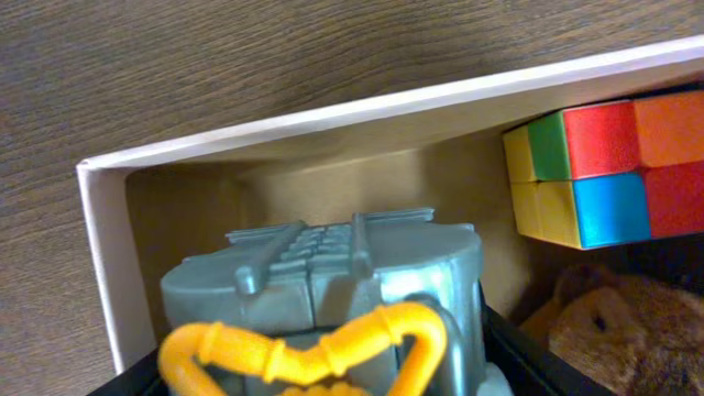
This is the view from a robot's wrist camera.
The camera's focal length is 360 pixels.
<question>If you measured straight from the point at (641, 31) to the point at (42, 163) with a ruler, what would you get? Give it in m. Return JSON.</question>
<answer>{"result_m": 0.303}</answer>
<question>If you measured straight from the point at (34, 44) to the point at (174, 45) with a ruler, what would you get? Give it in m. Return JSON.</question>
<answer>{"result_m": 0.069}</answer>
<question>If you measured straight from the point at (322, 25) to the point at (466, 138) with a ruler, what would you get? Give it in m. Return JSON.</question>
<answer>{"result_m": 0.089}</answer>
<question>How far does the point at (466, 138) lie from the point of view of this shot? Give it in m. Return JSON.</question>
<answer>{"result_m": 0.170}</answer>
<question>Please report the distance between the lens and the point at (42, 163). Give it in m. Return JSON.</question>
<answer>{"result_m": 0.175}</answer>
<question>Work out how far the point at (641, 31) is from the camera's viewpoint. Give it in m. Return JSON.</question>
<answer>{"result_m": 0.173}</answer>
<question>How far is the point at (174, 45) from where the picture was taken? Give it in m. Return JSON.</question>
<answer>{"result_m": 0.174}</answer>
